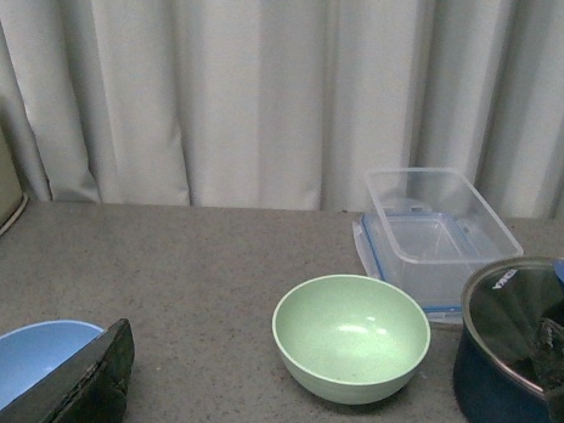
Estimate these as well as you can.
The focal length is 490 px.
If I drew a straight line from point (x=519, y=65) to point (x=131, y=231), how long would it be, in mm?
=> 559
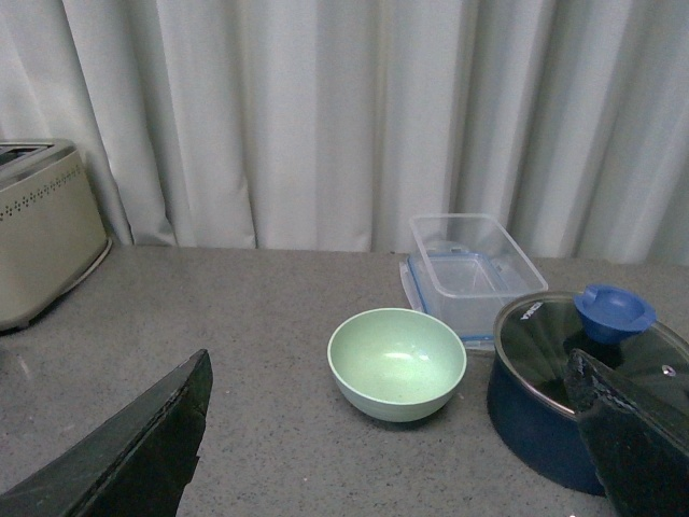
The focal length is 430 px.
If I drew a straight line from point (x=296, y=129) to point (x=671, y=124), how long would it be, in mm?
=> 509
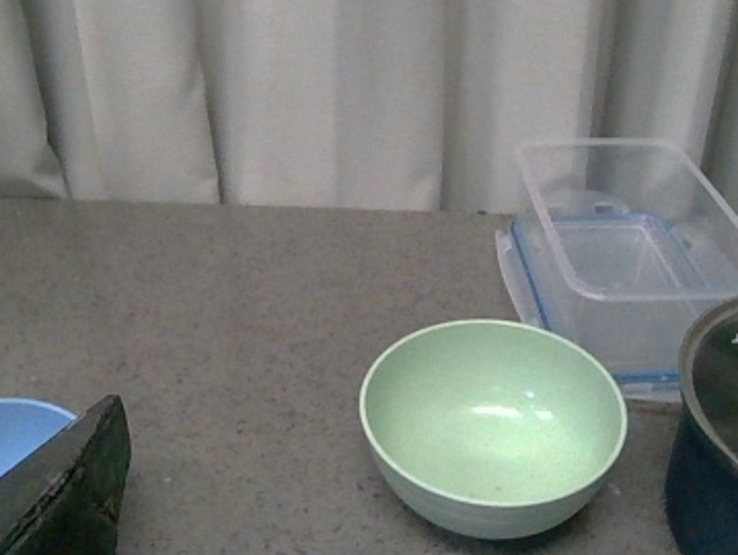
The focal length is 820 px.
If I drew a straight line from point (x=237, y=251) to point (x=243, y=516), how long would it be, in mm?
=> 272
